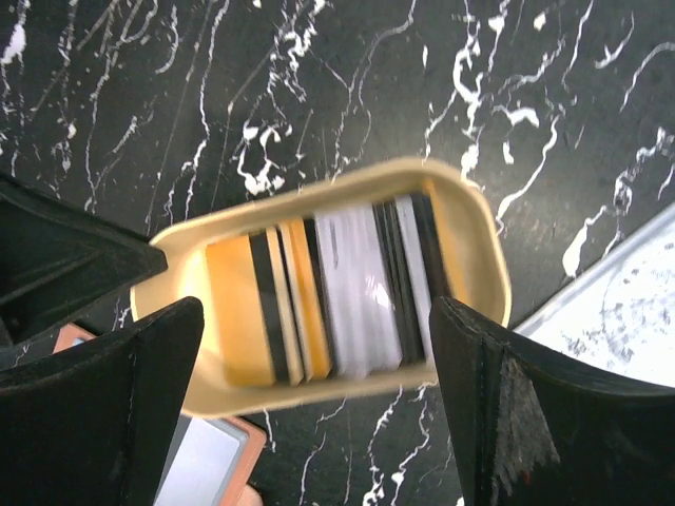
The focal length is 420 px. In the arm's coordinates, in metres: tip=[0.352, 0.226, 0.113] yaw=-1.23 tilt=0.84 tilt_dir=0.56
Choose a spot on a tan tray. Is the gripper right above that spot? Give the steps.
Tan tray: at (469, 248)
Spot straight below the gripper: (351, 279)
Gap right in the image: about 0.061 m
Gap up in the image: about 0.017 m
Image right, in the arm's axes = (cos(yaw), sin(yaw)) = (cos(-1.23), sin(-1.23)) = (0.334, -0.942)
Image up, in the arm's axes = (-sin(yaw), cos(yaw)) = (0.942, 0.334)
Move = gap right * image right + gap up * image up = 0.061 * (0.334, -0.942) + 0.017 * (0.942, 0.334) = (0.036, -0.052) m
Goal = tip + move = (0.352, 0.226) + (0.036, -0.052) = (0.388, 0.174) m
Length of the move = sqrt(0.036^2 + (-0.052)^2) = 0.063 m
Lined up (within 0.02 m)? 0.063 >= 0.02, so no
